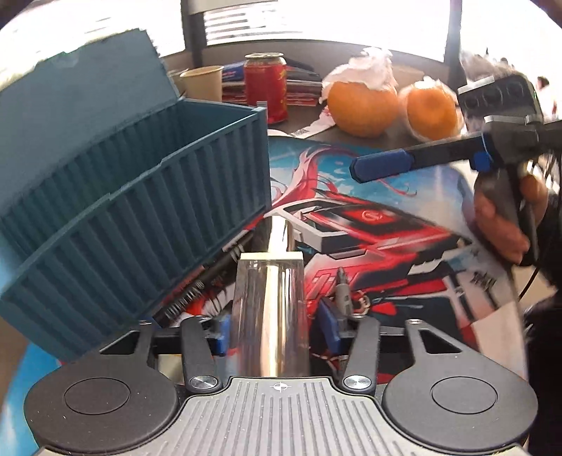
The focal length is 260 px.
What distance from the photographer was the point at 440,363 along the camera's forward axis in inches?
2.44

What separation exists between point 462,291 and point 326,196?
150mm

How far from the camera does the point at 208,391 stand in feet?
0.189

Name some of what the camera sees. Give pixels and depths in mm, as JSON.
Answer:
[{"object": "red drink can", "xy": [265, 88], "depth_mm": 327}, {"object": "paper cup", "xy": [204, 82], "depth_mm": 360}, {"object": "printed mat", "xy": [386, 225], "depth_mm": 218}, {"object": "teal container-style box", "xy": [141, 218], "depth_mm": 129}]

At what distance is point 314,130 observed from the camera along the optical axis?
355 millimetres

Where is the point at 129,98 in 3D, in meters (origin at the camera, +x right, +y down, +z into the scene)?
(-0.133, -0.127, 0.176)

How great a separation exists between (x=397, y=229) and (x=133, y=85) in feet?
0.885

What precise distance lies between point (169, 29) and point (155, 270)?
2.042 feet

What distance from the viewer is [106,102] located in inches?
6.38

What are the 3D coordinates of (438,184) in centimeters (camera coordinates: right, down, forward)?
(18.3, -6.8, 26.3)

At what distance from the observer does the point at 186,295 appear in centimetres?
16.7

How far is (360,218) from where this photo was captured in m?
0.225

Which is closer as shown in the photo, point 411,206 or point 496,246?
point 496,246

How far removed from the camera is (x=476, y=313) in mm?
152

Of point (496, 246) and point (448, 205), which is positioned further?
point (448, 205)

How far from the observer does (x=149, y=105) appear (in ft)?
0.624

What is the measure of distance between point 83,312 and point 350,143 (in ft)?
1.125

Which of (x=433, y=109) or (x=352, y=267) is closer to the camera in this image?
(x=352, y=267)
